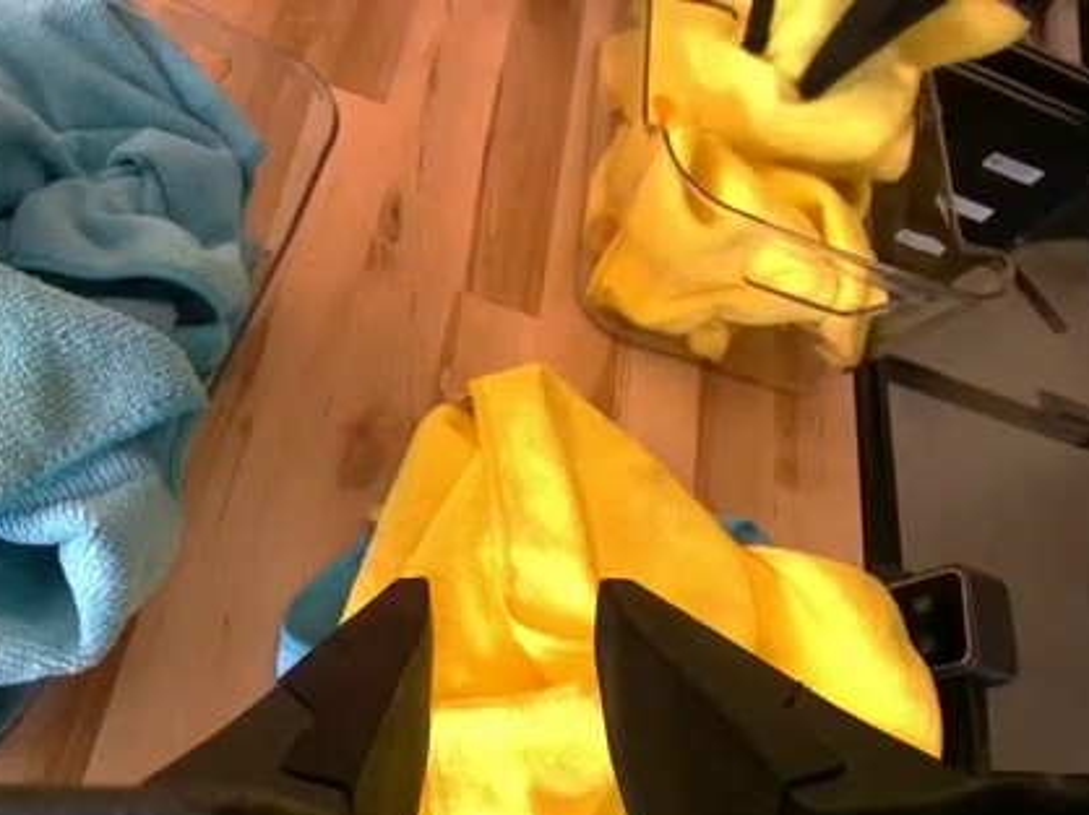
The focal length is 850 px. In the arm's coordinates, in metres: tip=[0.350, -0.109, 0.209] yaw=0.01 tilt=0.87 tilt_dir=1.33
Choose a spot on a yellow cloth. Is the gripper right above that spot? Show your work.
Yellow cloth: pixel (535, 506)
Going straight down, the gripper lands at: (302, 808)
Gap right in the picture ≈ 0.075 m
Gap up in the picture ≈ 0.108 m
Picture right, in the arm's axes = (cos(yaw), sin(yaw)) = (cos(0.01), sin(0.01)) = (1.000, 0.010)
Picture up, in the arm's axes = (-sin(yaw), cos(yaw)) = (-0.010, 1.000)
Move = gap right × picture right + gap up × picture up = 0.075 × (1.000, 0.010) + 0.108 × (-0.010, 1.000) = (0.074, 0.109) m
Goal = tip + move = (0.350, -0.109) + (0.074, 0.109) = (0.424, 0.000) m
Distance to move = √(0.074² + 0.109²) = 0.132 m
Lined up (within 0.02 m)? 0.132 ≥ 0.02, so no
